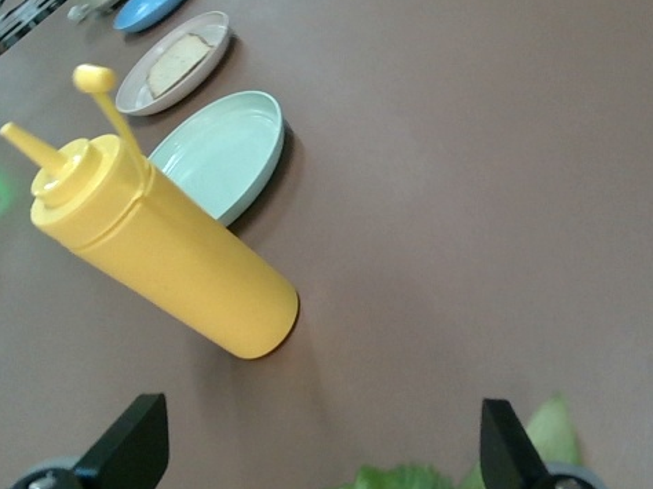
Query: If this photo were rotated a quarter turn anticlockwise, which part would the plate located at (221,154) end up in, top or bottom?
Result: bottom
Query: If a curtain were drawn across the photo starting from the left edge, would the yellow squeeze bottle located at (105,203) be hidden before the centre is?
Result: yes
